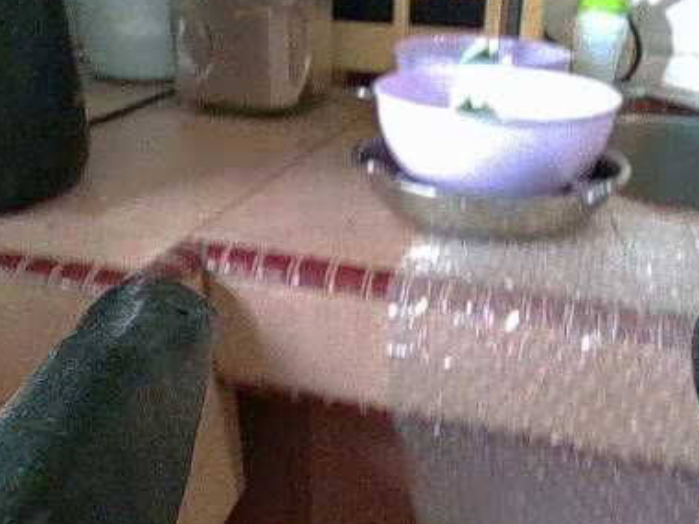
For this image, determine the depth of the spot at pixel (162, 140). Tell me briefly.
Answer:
It's about 58.5 centimetres away.
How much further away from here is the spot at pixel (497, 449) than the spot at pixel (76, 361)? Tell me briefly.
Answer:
The spot at pixel (497, 449) is 30.9 centimetres farther back.
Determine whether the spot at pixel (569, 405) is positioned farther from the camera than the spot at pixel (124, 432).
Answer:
Yes.
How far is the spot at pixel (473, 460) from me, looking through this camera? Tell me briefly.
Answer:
40.0 centimetres, roughly.
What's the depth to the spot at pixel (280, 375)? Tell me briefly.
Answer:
Its depth is about 40.5 centimetres.
